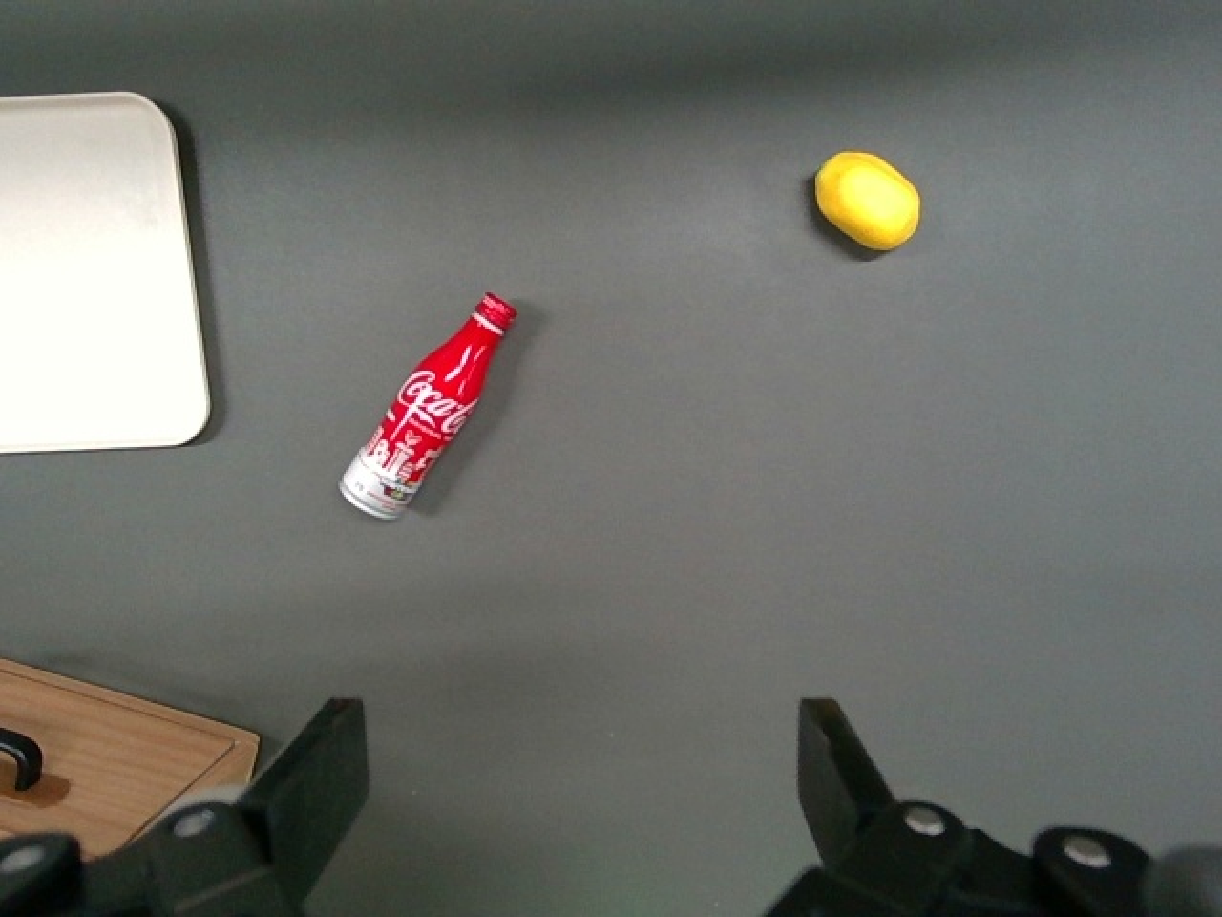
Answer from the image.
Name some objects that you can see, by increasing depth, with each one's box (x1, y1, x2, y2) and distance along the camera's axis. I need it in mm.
- yellow lemon: [815, 151, 920, 250]; 517 mm
- red coca-cola bottle: [340, 292, 516, 520]; 534 mm
- wooden box: [0, 661, 258, 858]; 557 mm
- white tray: [0, 94, 210, 453]; 581 mm

